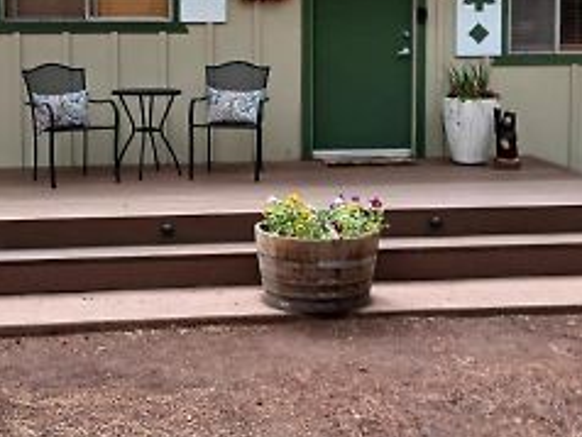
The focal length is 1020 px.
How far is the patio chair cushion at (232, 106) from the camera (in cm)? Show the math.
Edges: (206, 97), (265, 99)
Physical size: about 36.6 cm
Size in pixels = sqrt((265 - 206)^2 + (99 - 97)^2) = 59 px
Depth = focal length * physical size / size in pixels = 1020 * 36.6 / 59 = 632.7 cm
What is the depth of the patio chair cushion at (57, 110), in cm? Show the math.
Edges: (33, 110), (88, 110)
Physical size: about 32.9 cm
Size in pixels = 88 - 33 = 55 px
Depth = focal length * physical size / size in pixels = 1020 * 32.9 / 55 = 610.1 cm
